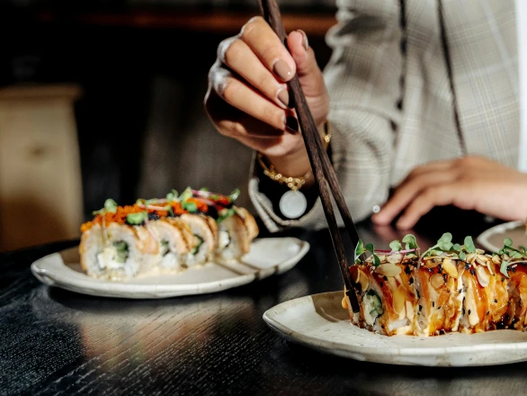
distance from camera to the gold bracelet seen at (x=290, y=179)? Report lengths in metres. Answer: 1.11 m
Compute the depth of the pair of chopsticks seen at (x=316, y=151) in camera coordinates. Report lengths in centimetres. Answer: 82 cm
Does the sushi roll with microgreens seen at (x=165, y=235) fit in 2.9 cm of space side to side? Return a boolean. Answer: False
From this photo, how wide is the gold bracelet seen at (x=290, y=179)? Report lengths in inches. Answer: 3 in
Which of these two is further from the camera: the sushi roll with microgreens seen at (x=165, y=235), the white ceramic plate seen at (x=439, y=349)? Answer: The sushi roll with microgreens
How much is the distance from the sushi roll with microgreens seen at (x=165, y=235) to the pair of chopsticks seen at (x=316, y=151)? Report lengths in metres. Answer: 0.18 m
